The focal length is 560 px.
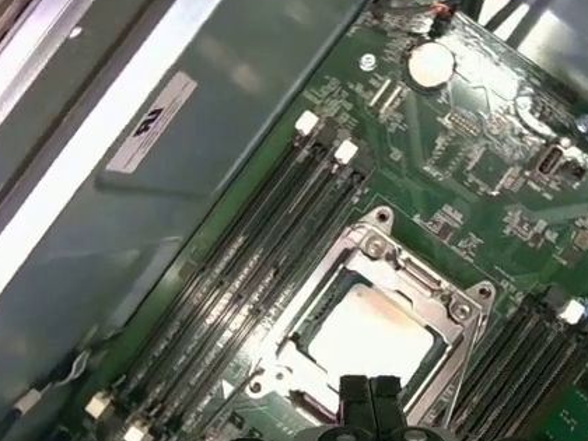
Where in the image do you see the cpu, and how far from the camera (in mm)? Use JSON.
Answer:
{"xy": [367, 338], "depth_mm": 239}

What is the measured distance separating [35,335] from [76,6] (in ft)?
0.595

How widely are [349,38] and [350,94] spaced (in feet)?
0.084

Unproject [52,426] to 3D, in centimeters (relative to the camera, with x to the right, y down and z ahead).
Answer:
(-10.7, 9.1, 26.1)

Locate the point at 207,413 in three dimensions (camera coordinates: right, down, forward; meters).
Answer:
(-0.038, 0.085, 0.254)

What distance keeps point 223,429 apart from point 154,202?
0.119 meters

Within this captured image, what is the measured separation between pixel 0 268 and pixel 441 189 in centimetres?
18.3

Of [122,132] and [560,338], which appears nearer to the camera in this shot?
[122,132]

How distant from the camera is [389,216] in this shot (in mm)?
244

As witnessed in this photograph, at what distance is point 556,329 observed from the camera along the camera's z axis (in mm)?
232

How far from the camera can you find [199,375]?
25.3 centimetres

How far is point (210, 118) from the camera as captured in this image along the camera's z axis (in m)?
0.177

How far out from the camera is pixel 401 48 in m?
0.243

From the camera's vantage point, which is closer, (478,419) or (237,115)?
(237,115)

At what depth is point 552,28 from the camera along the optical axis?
25.0cm

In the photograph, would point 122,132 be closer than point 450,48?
Yes

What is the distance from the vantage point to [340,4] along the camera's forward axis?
0.222 meters

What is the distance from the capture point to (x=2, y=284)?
0.346ft
